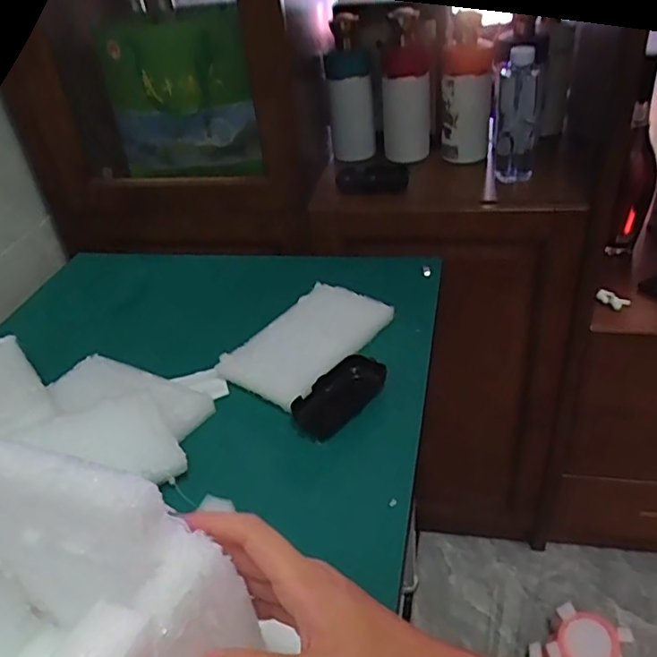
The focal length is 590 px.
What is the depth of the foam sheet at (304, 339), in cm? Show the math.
Edges: (215, 367), (393, 308)
True size ≈ 22.4 cm
Size in the image = √((393 − 215)² + (367 − 308)²) = 188 px
Depth = focal length × true size / size in the image = 590 × 22.4 / 188 = 70.3 cm
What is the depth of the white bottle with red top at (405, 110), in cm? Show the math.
Edges: (407, 42), (409, 164)
True size ≈ 21.7 cm
Size in the image = √((409 − 407)² + (164 − 42)²) = 122 px
Depth = focal length × true size / size in the image = 590 × 21.7 / 122 = 104.9 cm
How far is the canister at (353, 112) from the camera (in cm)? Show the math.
Edges: (346, 49), (355, 162)
True size ≈ 21.3 cm
Size in the image = √((355 − 346)² + (162 − 49)²) = 113 px
Depth = focal length × true size / size in the image = 590 × 21.3 / 113 = 111.2 cm
